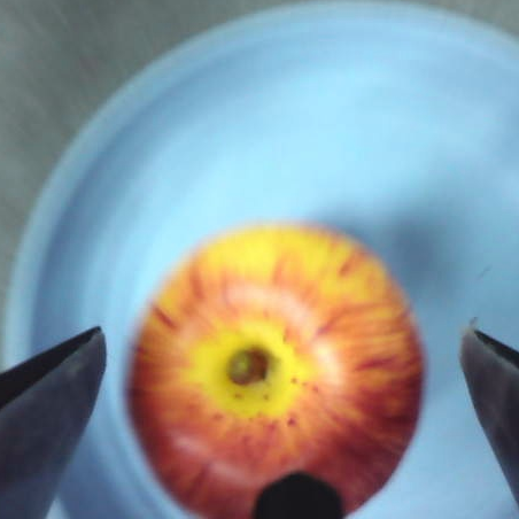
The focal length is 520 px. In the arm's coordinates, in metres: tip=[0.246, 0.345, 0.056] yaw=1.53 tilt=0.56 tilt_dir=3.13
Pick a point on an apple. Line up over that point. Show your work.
Apple: at (273, 380)
Spot straight below the gripper: (289, 341)
Gap right in the picture ≈ -0.004 m
Gap up in the picture ≈ -0.008 m
Picture right, in the arm's axes = (cos(yaw), sin(yaw)) = (cos(1.53), sin(1.53)) = (0.041, 0.999)
Picture up, in the arm's axes = (-sin(yaw), cos(yaw)) = (-0.999, 0.041)
Move = gap right × picture right + gap up × picture up = -0.004 × (0.041, 0.999) + (-0.008) × (-0.999, 0.041) = (0.008, -0.004) m
Goal = tip + move = (0.246, 0.345) + (0.008, -0.004) = (0.254, 0.341) m
Distance to move = √(0.008² + (-0.004)²) = 0.009 m
Lined up already (within 0.02 m)? 0.009 < 0.02, so yes
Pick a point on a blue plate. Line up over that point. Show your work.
Blue plate: at (418, 130)
Spot straight below the gripper: (289, 341)
Gap right in the picture ≈ 0.043 m
Gap up in the picture ≈ 0.073 m
Picture right, in the arm's axes = (cos(yaw), sin(yaw)) = (cos(1.53), sin(1.53)) = (0.041, 0.999)
Picture up, in the arm's axes = (-sin(yaw), cos(yaw)) = (-0.999, 0.041)
Move = gap right × picture right + gap up × picture up = 0.043 × (0.041, 0.999) + 0.073 × (-0.999, 0.041) = (-0.071, 0.046) m
Goal = tip + move = (0.246, 0.345) + (-0.071, 0.046) = (0.175, 0.391) m
Distance to move = √((-0.071)² + 0.046²) = 0.085 m
Lined up already (within 0.02 m)? 0.085 ≥ 0.02, so no
